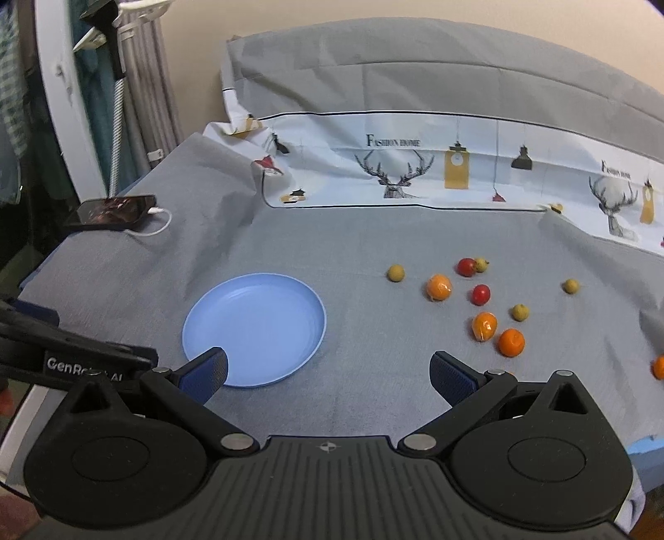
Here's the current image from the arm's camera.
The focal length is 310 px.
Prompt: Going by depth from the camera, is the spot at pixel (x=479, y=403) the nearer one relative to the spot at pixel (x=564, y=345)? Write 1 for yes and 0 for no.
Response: 1

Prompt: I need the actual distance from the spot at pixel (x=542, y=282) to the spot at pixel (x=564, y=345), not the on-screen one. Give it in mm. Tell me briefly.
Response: They're about 137mm apart.

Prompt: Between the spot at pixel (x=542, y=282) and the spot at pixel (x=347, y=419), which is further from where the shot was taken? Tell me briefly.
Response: The spot at pixel (x=542, y=282) lies farther out.

